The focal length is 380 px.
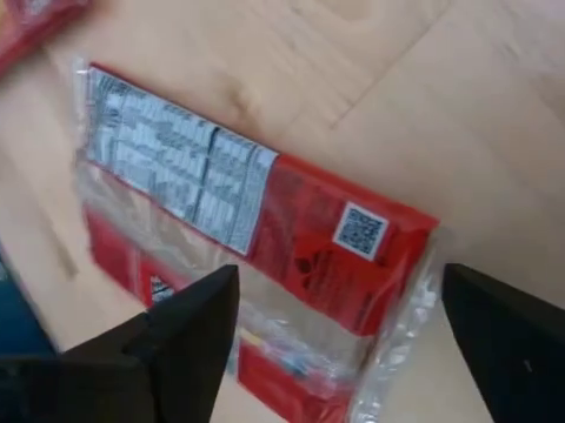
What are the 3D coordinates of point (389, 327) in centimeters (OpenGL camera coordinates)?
(3.1, -3.4, -10.9)

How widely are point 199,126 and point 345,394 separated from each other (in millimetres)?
100

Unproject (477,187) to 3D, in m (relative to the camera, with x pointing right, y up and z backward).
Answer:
(0.048, 0.006, -0.090)

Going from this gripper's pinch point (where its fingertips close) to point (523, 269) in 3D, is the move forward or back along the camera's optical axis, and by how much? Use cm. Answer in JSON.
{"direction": "back", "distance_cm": 2.0}

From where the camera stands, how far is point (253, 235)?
122 millimetres

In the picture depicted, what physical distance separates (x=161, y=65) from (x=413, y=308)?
118 mm

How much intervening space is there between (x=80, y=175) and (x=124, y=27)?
7.2 centimetres

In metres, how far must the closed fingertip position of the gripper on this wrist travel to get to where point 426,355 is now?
0.04

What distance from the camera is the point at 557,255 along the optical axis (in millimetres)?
84

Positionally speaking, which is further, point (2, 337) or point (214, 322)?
point (2, 337)

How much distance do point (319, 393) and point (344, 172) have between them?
0.243ft

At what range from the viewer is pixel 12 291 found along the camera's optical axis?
0.956ft

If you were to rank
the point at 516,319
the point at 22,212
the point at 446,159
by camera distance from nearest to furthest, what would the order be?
the point at 516,319 < the point at 446,159 < the point at 22,212

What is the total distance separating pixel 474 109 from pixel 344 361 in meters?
0.08

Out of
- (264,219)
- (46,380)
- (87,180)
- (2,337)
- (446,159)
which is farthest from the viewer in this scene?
(2,337)

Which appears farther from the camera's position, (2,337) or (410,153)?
(2,337)

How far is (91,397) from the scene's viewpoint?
45mm

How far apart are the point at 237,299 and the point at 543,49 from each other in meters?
0.09

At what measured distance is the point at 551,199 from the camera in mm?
82

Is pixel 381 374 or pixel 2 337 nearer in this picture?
pixel 381 374

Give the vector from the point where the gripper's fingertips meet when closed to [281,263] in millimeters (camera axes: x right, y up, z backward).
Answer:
(-17, 3, -10)

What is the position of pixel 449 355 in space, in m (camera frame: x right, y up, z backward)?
(0.048, -0.041, -0.105)

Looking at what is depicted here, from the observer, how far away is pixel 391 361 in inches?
4.58

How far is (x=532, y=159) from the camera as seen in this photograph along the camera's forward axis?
8.2 centimetres

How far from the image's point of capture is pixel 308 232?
0.11m

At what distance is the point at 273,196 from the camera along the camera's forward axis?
0.11 m

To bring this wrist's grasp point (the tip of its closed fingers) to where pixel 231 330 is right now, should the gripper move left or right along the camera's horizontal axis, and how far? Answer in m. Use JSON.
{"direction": "left", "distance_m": 0.029}
